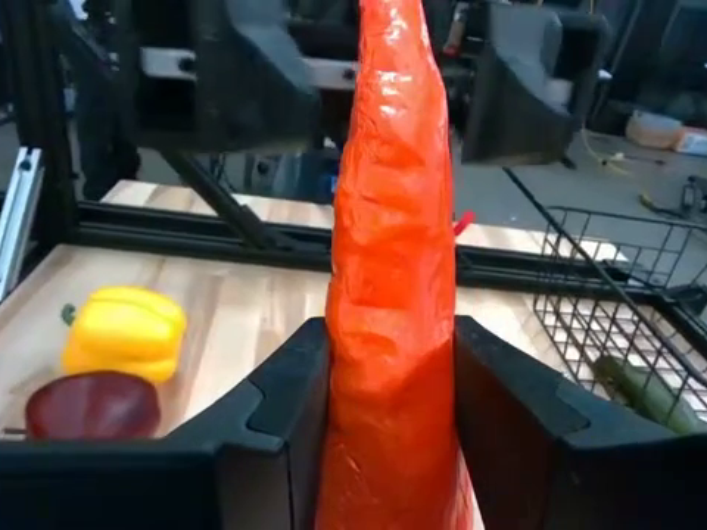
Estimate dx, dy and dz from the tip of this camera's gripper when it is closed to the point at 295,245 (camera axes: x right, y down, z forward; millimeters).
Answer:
(-77, -41, 445)

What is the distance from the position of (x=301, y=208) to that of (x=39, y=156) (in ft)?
1.086

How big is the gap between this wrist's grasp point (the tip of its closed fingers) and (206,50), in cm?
11.2

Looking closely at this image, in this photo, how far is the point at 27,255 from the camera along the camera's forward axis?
1.554ft

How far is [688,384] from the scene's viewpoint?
48.1 centimetres

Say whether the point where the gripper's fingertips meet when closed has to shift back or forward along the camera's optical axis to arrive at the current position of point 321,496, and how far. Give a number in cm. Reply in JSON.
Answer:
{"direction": "back", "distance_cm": 1.9}

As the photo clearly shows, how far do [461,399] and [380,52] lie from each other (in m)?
0.071

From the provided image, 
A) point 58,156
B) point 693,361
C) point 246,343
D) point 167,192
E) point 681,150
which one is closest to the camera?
point 246,343

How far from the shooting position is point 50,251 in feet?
1.659

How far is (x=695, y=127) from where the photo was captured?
4.540 meters

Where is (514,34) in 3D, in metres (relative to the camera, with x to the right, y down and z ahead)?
(0.056, -0.080, 0.166)

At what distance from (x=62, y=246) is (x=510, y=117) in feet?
1.698

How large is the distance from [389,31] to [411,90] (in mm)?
14

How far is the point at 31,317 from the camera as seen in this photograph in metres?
0.417

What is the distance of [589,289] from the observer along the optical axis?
0.600m

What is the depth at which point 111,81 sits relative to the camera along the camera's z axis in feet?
1.446

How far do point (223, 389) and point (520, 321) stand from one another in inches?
13.05

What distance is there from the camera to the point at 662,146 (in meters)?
4.592

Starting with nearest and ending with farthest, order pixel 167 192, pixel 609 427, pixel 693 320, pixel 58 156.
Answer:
pixel 609 427, pixel 58 156, pixel 693 320, pixel 167 192

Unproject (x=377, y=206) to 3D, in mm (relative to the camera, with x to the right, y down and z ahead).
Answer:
(5, -11, 93)

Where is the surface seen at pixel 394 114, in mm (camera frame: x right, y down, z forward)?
(8, -30, 95)

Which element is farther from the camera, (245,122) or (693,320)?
(693,320)

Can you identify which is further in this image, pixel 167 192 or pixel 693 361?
pixel 167 192

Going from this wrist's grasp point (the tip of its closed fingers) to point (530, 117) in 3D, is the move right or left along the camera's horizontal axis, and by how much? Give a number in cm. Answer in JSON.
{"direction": "right", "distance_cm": 4.2}

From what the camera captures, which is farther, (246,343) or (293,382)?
(246,343)

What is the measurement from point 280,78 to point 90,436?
0.248 metres

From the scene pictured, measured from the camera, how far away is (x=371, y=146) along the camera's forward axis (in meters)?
0.095
